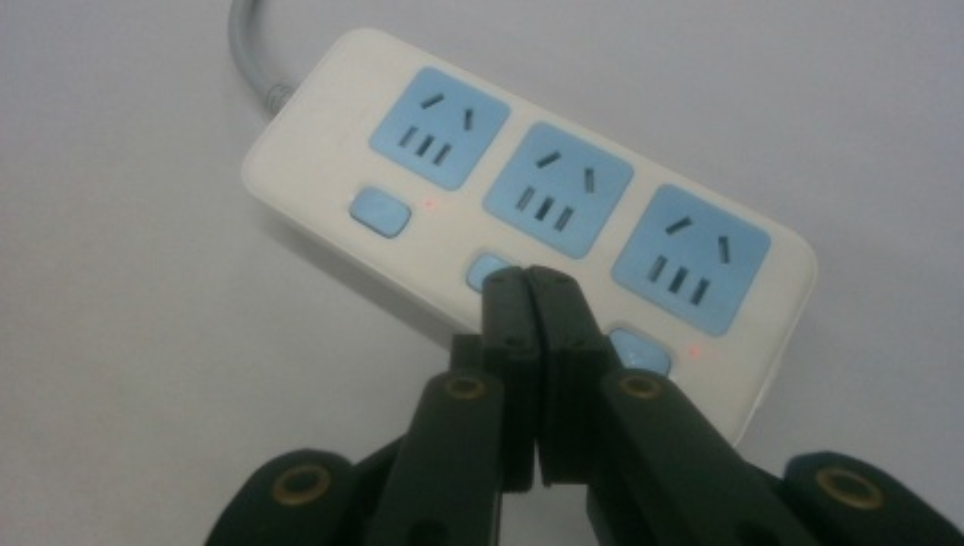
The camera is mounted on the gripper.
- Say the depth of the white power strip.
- approximately 0.148 m
